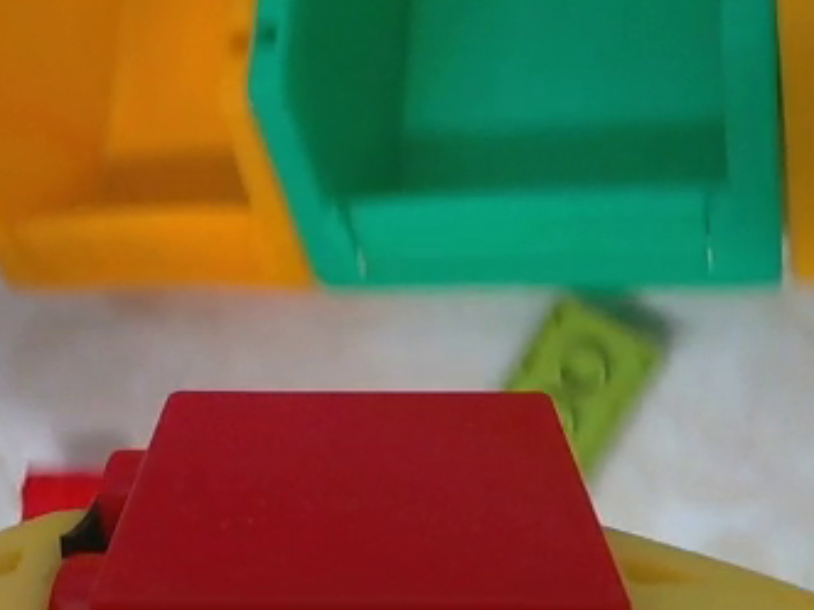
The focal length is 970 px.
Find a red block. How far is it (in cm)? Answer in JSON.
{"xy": [352, 589], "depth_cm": 6.2}
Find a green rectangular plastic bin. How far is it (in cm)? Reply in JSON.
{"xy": [515, 55], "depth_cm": 29.8}
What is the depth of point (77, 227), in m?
0.30
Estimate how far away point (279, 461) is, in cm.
7.6
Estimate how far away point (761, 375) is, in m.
0.25
